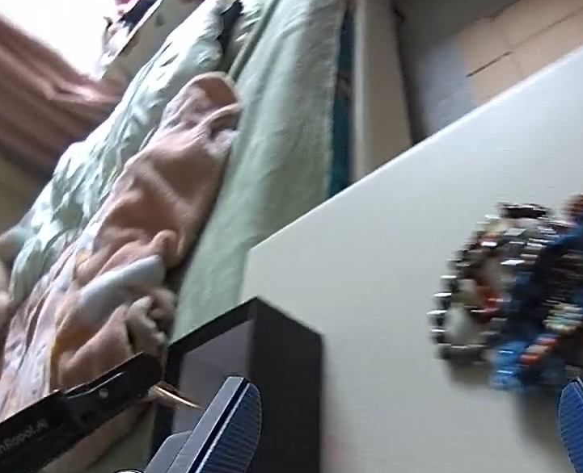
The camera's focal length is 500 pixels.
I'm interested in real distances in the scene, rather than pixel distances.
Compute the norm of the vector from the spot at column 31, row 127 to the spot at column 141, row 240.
76.5 in
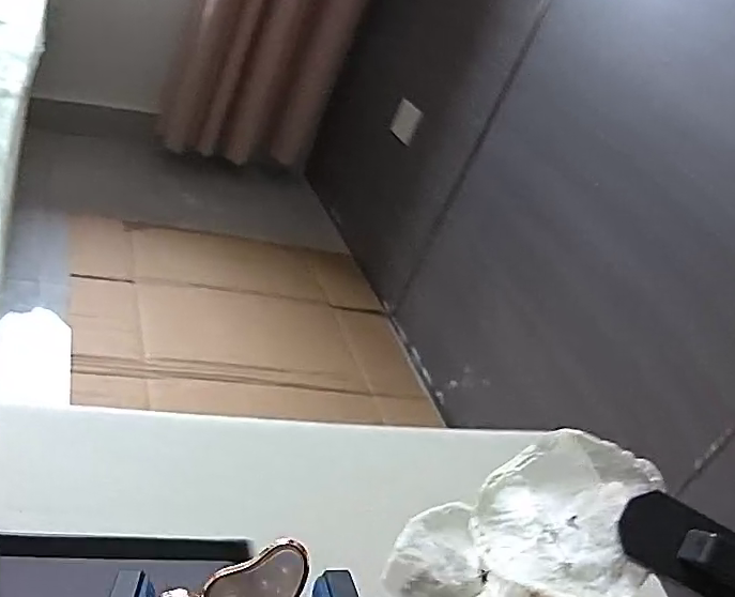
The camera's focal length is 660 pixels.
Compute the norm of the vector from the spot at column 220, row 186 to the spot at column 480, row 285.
32.0 in
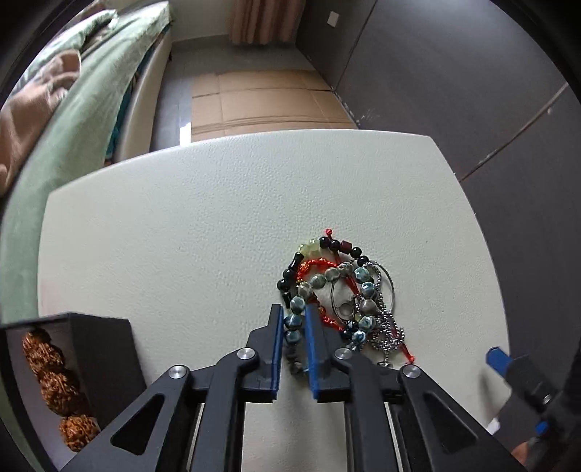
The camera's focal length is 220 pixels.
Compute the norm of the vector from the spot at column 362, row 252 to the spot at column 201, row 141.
6.0 in
